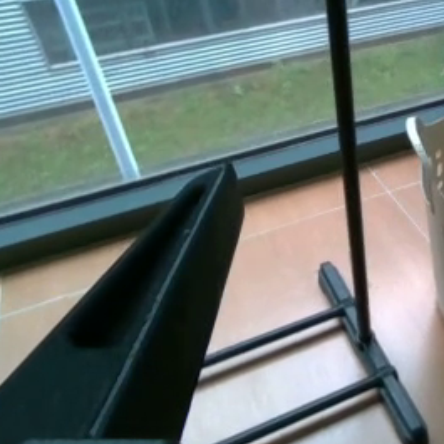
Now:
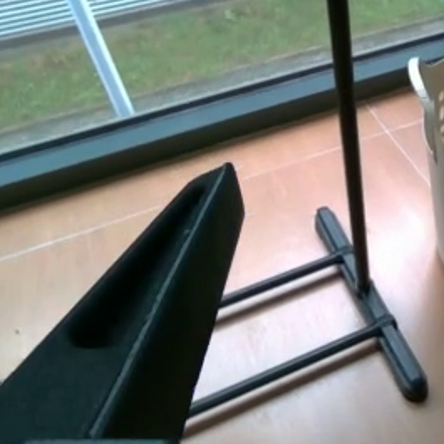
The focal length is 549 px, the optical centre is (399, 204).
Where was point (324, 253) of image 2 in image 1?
[326, 307]
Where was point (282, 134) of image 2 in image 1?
[287, 195]
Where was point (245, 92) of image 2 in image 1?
[253, 156]
